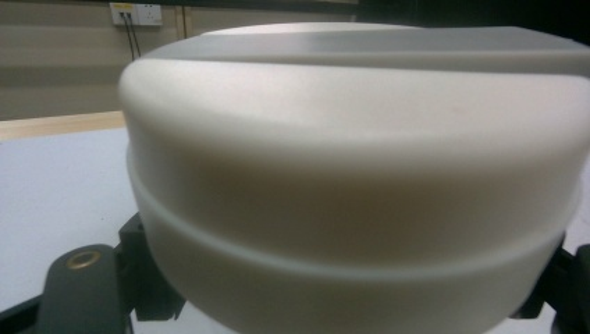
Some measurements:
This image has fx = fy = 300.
- pixel 99,96 range from camera: 1197 mm.
- estimated depth of pixel 107,102: 1225 mm.
- range to pixel 88,57: 1113 mm.
- distance pixel 86,216 to pixel 88,57: 1190 mm.
- viewer distance to pixel 41,88: 1074 mm.
- nearest pick (pixel 36,146, pixel 86,216): Pixel 86,216.
- camera depth of pixel 125,14: 1109 mm.
